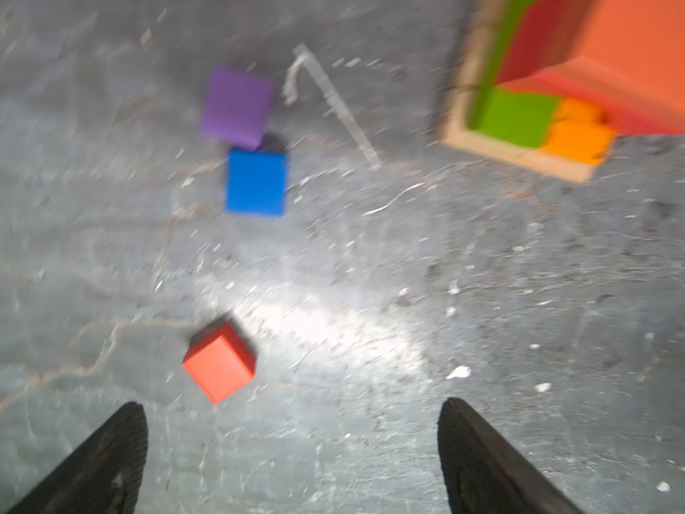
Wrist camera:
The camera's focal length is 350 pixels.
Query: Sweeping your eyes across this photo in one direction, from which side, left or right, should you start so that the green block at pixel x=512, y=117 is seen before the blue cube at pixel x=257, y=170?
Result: Right.
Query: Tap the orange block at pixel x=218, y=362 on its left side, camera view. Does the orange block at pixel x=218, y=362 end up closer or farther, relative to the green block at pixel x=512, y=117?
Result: Closer.
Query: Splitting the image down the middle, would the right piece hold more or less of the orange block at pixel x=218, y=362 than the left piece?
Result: Less.
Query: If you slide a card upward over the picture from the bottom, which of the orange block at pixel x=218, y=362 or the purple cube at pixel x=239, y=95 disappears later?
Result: The purple cube.
